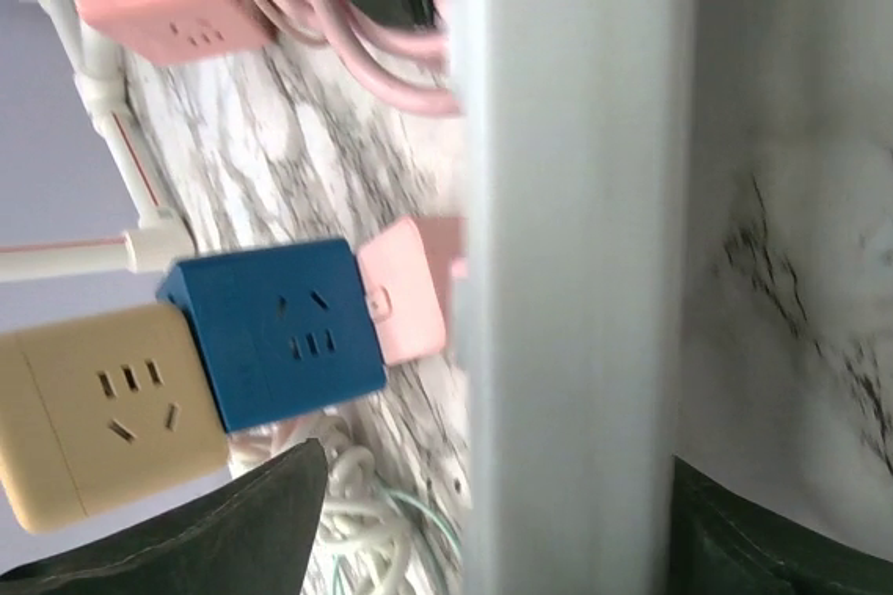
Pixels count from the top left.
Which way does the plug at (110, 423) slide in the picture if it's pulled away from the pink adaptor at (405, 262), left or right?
Left.
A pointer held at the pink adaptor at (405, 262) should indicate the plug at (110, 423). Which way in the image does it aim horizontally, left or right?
Left.
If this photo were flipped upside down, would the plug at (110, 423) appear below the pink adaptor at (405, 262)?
No.
